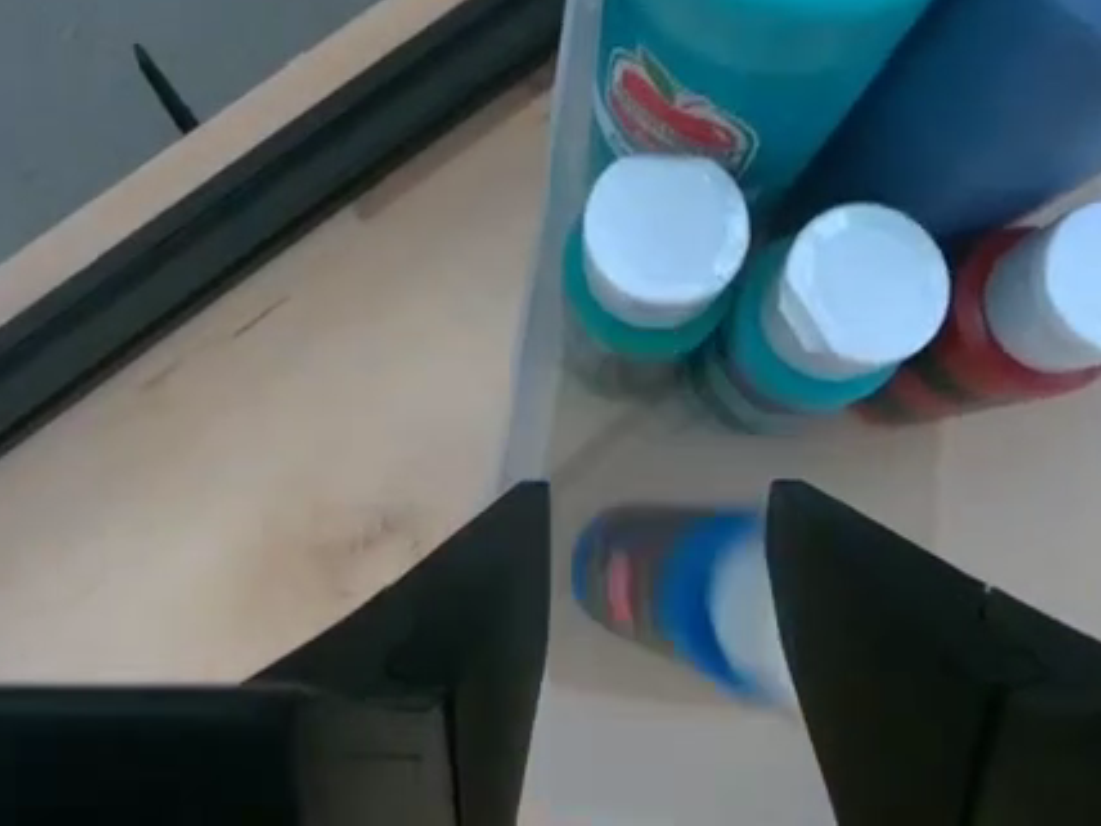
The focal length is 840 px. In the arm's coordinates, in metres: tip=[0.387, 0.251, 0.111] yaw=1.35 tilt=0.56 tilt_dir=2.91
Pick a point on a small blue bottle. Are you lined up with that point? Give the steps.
Small blue bottle: pixel (667, 593)
Going straight down, the gripper lands at: (641, 532)
Gap right in the picture: about 0.004 m
Gap up in the picture: about -0.012 m
Picture right, in the arm's axes = (cos(yaw), sin(yaw)) = (cos(1.35), sin(1.35)) = (0.219, 0.976)
Picture up, in the arm's axes = (-sin(yaw), cos(yaw)) = (-0.976, 0.219)
Move = gap right * picture right + gap up * picture up = 0.004 * (0.219, 0.976) + (-0.012) * (-0.976, 0.219) = (0.013, 0.001) m
Target = tip + move = (0.387, 0.251) + (0.013, 0.001) = (0.400, 0.252) m
Length of the move = sqrt(0.013^2 + 0.001^2) = 0.013 m
Lined up (within 0.02 m)? 0.013 < 0.02, so yes
